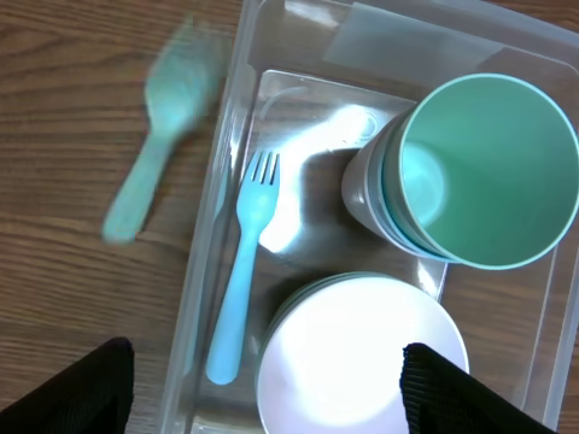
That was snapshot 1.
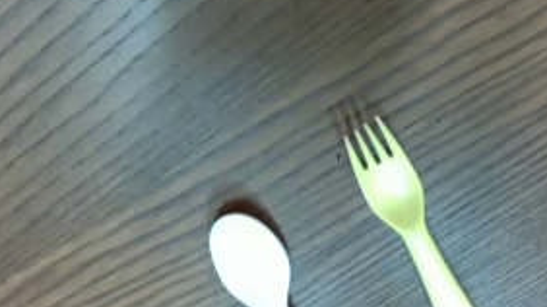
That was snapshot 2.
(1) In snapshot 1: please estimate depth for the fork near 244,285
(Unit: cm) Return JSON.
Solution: {"answer_cm": 25.0}
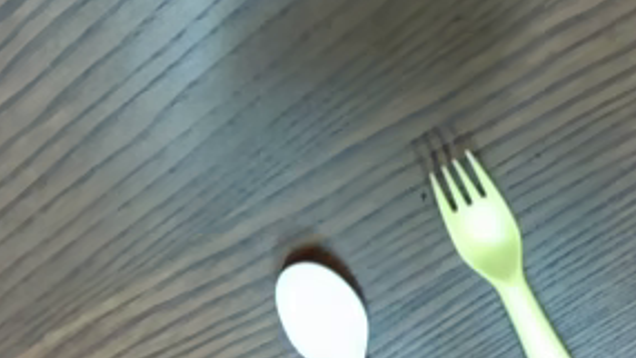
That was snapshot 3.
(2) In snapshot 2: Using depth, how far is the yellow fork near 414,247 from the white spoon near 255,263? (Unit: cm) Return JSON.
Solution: {"answer_cm": 7.4}
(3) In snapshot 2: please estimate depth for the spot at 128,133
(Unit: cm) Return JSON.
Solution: {"answer_cm": 28.0}
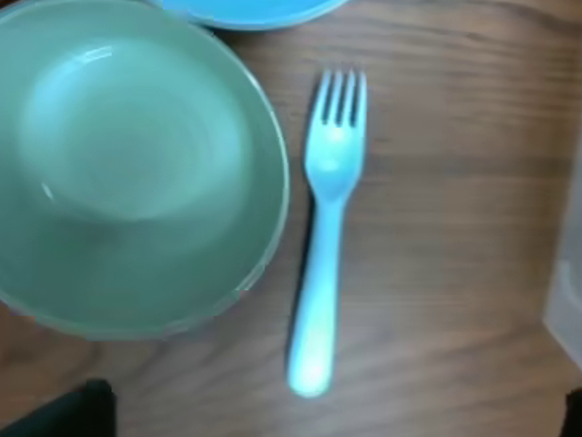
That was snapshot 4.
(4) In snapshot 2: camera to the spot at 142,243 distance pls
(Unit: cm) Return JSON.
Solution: {"answer_cm": 29.9}
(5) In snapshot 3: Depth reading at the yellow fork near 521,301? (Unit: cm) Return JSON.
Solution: {"answer_cm": 29.3}
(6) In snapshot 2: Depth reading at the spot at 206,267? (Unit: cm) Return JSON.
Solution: {"answer_cm": 30.4}
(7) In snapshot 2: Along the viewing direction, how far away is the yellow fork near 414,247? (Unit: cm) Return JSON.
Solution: {"answer_cm": 29.8}
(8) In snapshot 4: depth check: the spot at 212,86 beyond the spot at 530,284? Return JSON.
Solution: {"answer": false}
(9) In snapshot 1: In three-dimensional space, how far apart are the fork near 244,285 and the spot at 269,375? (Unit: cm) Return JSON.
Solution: {"answer_cm": 5.9}
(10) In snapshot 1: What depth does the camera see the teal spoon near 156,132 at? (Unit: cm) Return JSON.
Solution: {"answer_cm": 26.0}
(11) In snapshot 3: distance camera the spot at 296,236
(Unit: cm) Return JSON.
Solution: {"answer_cm": 29.1}
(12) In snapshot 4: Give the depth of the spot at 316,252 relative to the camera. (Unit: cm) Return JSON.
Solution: {"answer_cm": 23.7}
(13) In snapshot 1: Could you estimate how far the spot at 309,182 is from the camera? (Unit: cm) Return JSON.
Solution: {"answer_cm": 27.4}
